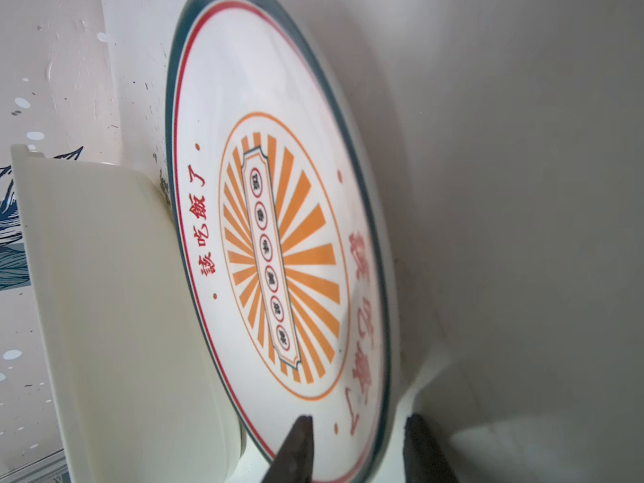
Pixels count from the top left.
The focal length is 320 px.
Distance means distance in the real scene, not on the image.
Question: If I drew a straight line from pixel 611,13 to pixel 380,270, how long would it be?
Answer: 2.1 inches.

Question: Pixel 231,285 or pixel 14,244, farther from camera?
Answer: Pixel 14,244.

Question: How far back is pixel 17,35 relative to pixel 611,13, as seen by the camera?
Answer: 13.3 inches.

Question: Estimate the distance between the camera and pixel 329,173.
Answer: 3.6 inches.

